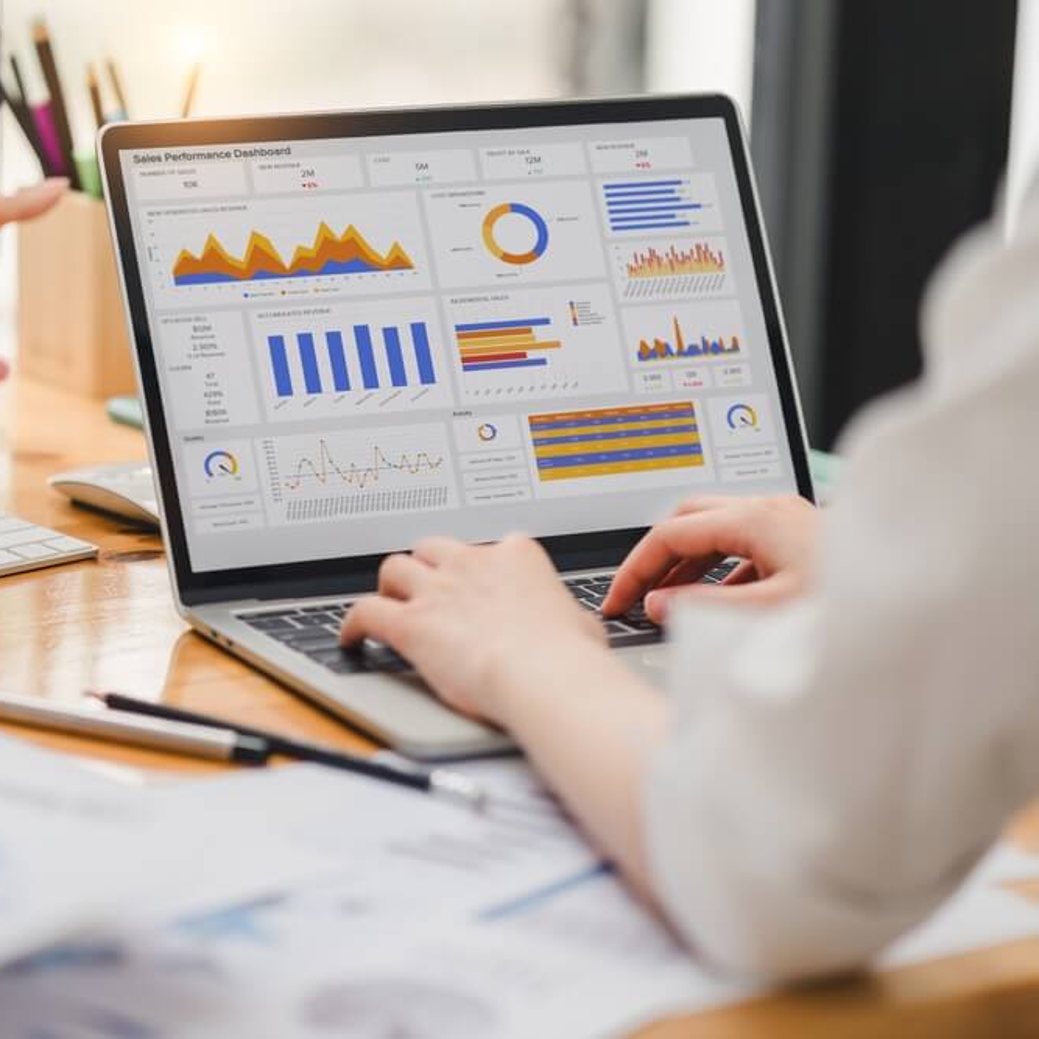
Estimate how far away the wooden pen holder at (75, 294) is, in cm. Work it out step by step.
Opposite edges: (68, 191), (99, 399)
Actual size across the line of sight: about 11.1 cm
Apparent size = sqrt((99 - 68)^2 + (399 - 191)^2) = 210 px
Focal length: about 3900 px
Distance = focal length * actual size / apparent size = 3900 * 11.1 / 210 = 206.1 cm
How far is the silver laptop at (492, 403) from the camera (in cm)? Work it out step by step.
Opposite edges: (147, 425), (806, 430)
Actual size across the line of sight: about 28.3 cm
Apparent size = sqrt((806 - 147)^2 + (430 - 425)^2) = 659 px
Distance = focal length * actual size / apparent size = 3900 * 28.3 / 659 = 167.5 cm
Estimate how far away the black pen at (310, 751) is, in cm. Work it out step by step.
Opposite edges: (96, 693), (487, 796)
Actual size across the line of sight: about 15.0 cm
Apparent size = sqrt((487 - 96)^2 + (796 - 693)^2) = 404 px
Distance = focal length * actual size / apparent size = 3900 * 15.0 / 404 = 144.8 cm
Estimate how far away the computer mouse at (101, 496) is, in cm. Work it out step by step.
Opposite edges: (49, 483), (161, 516)
Actual size across the line of sight: about 5.4 cm
Apparent size = sqrt((161 - 49)^2 + (516 - 483)^2) = 117 px
Distance = focal length * actual size / apparent size = 3900 * 5.4 / 117 = 180.0 cm
